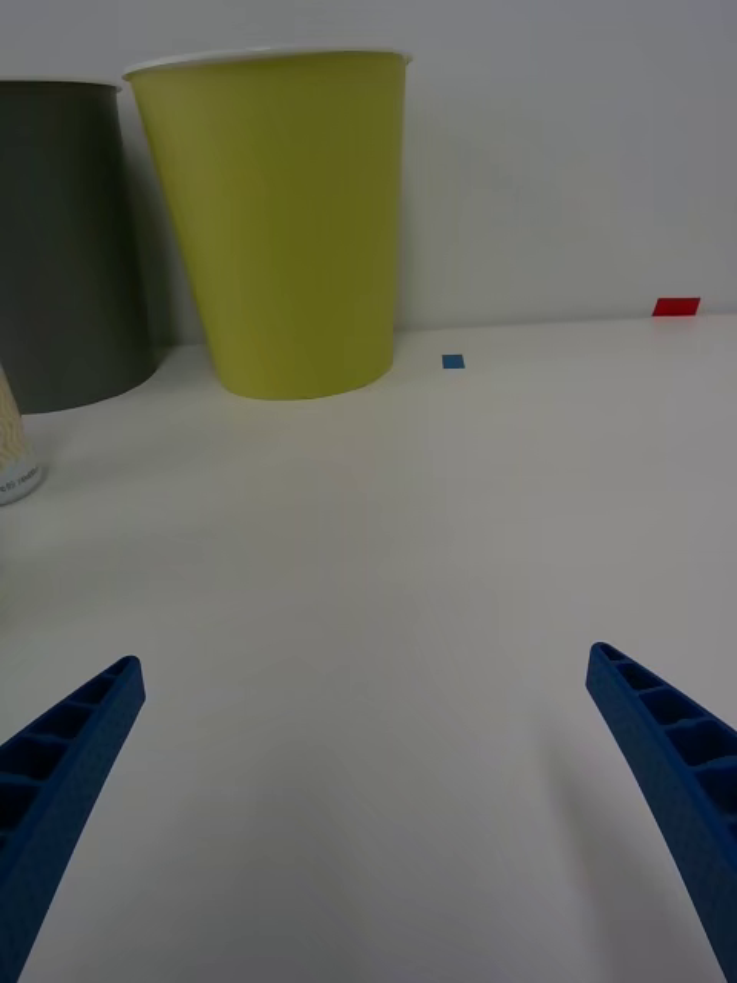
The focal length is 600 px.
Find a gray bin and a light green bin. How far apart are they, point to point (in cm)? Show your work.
Gray bin: pixel (60, 248), depth ≈ 45.1 cm
Light green bin: pixel (284, 215), depth ≈ 41.0 cm
Offset across the image ≈ 17.5 cm
Depth offset = 45.1 − 41.0 = 4.1 cm
Total distance = √(offset across the image² + depth offset²) = √(17.5² + 4.1²) = 18.0 cm
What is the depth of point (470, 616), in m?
0.263
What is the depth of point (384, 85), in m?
0.397
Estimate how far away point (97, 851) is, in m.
0.183
